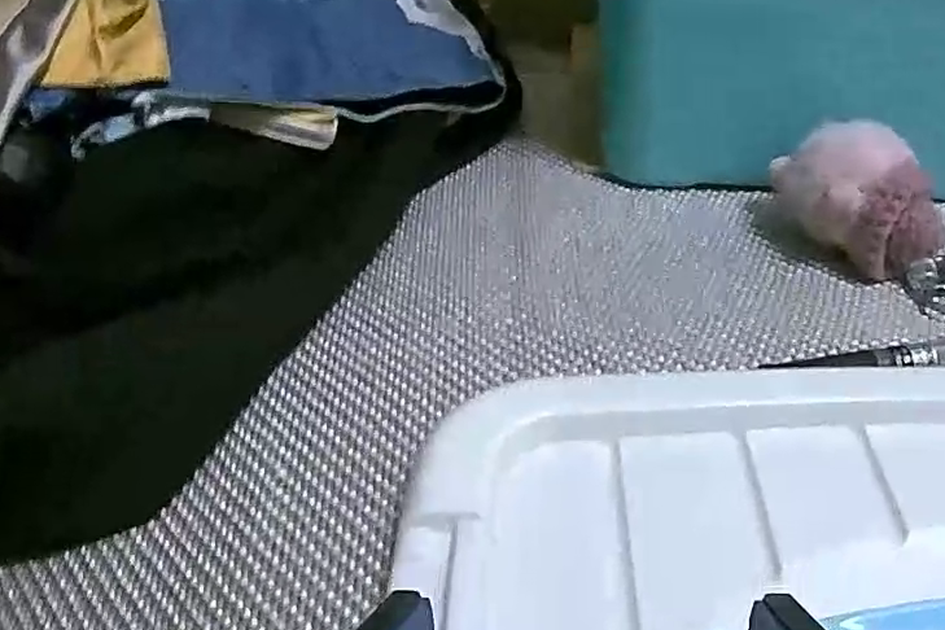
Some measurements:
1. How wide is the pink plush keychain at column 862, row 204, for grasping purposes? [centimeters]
About 5.8cm, judging by the image.
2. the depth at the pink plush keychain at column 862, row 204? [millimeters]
That's 317mm.
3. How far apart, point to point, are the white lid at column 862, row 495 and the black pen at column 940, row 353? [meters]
Looks like 0.081m.
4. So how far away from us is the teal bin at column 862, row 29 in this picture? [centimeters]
The camera is 33.5cm from the teal bin at column 862, row 29.
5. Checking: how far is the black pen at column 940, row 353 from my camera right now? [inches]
11.4in.
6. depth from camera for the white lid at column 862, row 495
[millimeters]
It's roughly 231mm from the lens.
